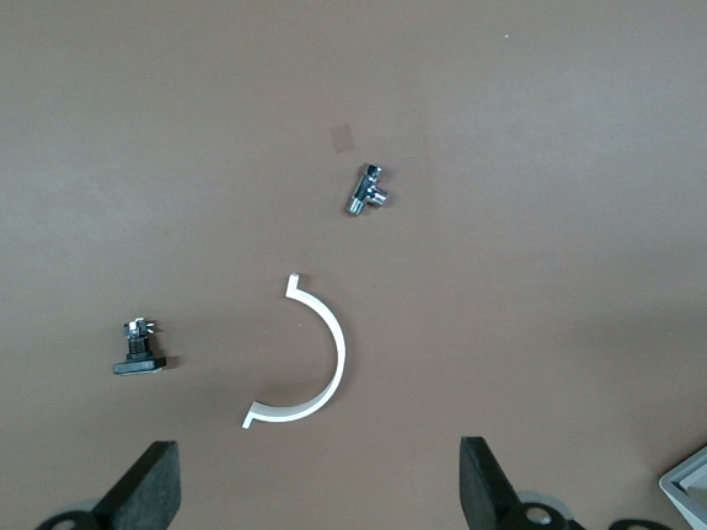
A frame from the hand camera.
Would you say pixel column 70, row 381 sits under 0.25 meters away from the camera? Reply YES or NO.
NO.

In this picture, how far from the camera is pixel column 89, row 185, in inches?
22.0 inches.

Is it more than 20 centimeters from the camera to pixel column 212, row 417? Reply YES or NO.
YES.

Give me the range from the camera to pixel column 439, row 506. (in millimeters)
589 millimeters.

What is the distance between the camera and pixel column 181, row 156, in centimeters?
55.3 centimeters.

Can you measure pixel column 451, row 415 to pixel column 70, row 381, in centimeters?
47.3 centimeters.

